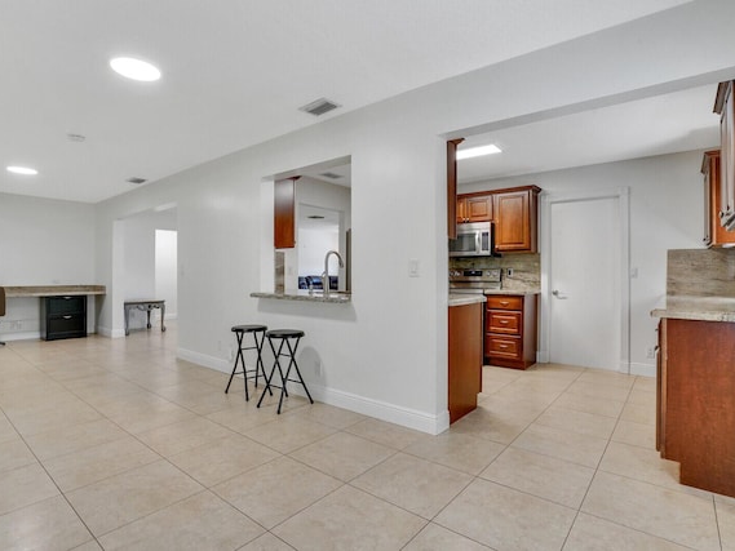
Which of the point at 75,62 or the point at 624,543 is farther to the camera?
the point at 75,62

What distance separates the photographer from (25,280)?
22.1ft

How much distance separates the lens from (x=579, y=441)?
2661 mm

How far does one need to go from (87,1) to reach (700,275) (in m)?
5.22

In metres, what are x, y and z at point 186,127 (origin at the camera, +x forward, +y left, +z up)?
(3.54, 1.57, 1.29)

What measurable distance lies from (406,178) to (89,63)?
6.84ft

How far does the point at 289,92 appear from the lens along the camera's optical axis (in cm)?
287

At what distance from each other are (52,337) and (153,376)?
3.76m

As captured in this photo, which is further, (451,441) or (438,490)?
(451,441)

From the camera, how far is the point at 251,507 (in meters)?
1.90

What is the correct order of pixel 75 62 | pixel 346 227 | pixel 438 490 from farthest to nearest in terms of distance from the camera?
pixel 346 227, pixel 75 62, pixel 438 490

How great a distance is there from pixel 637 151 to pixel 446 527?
4030 mm

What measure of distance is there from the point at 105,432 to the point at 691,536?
330 cm

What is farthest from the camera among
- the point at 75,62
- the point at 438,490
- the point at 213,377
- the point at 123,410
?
the point at 213,377

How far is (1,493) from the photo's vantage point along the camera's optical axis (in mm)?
2005

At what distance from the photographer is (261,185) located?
3.98 m

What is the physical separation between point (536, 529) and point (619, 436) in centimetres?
139

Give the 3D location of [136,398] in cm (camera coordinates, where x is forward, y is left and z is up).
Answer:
(354, 200, -106)

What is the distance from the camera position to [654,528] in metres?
1.76

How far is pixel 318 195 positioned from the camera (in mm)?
5637

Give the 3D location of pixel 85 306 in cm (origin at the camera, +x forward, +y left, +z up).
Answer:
(702, 484, -53)

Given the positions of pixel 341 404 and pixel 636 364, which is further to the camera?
pixel 636 364

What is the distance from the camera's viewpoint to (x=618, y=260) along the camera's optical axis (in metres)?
4.54
